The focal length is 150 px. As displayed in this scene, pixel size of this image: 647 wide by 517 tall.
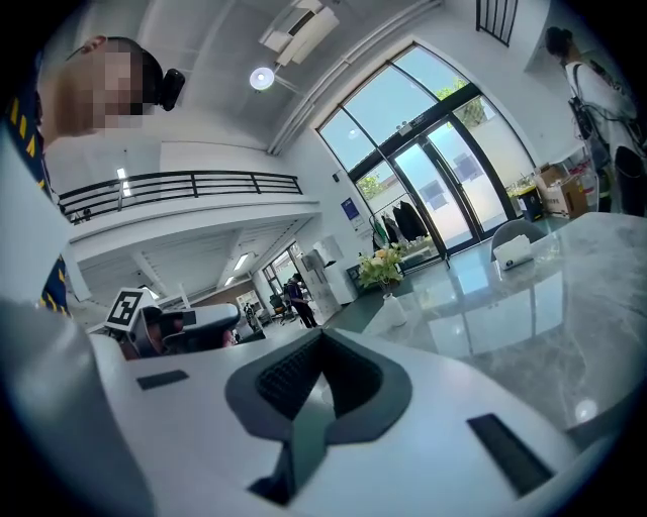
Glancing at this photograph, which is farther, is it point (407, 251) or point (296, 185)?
point (296, 185)

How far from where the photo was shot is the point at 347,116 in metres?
3.074

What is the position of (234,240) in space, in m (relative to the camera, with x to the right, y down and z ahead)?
(-2.067, -0.310, 3.196)

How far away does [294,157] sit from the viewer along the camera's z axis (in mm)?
4009

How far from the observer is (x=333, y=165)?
3395 millimetres

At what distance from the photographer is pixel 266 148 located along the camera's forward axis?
12.886ft

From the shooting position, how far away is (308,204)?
146.01 inches

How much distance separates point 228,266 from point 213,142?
11.435ft

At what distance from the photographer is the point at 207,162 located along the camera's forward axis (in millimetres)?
2585

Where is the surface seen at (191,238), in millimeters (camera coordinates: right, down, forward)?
(-2593, -304, 2423)

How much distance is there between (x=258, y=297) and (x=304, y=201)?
15.662ft

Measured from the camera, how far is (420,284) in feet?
7.736

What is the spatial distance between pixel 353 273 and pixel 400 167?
2639 millimetres

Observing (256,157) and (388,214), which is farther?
(256,157)

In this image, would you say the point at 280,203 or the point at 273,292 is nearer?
the point at 280,203

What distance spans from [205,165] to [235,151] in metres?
1.032

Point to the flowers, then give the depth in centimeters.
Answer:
[382,267], 53.6 centimeters

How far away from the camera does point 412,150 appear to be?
2.538m
